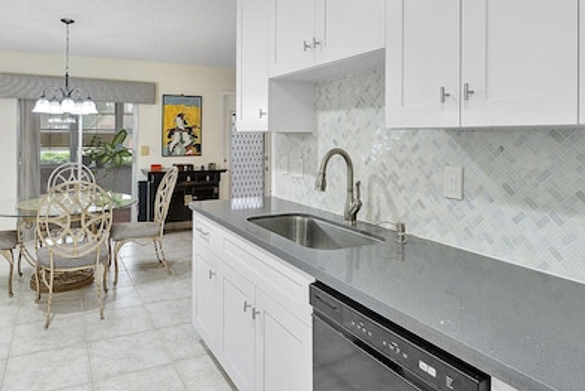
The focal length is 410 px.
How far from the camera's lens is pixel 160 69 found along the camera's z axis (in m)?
5.66

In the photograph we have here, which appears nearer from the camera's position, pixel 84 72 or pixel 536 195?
pixel 536 195

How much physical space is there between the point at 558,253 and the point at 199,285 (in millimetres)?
1920

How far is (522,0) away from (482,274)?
2.72ft

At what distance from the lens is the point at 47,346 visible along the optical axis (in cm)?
262

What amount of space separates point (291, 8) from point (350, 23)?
55 centimetres

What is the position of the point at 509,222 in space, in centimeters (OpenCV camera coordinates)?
(75, 8, 158)

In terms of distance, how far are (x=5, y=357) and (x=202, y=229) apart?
1.43 metres

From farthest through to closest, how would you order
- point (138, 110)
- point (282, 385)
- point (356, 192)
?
point (138, 110), point (356, 192), point (282, 385)

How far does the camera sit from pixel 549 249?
1.46 metres

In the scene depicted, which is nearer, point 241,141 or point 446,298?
point 446,298

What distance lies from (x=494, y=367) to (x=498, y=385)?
5cm

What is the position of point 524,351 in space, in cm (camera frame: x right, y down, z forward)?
(47, 31, 97)

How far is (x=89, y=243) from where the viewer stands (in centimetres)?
312

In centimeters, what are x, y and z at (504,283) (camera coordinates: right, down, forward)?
(63, 25, 137)

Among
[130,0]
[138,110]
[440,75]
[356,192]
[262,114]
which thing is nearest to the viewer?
[440,75]

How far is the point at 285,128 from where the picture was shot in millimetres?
2566

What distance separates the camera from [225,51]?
4.96 m

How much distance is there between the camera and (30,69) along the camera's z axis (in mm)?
4801

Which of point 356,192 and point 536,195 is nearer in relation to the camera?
point 536,195

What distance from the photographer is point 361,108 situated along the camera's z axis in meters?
2.24

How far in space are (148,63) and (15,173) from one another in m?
2.26

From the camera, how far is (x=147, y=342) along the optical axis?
9.03ft
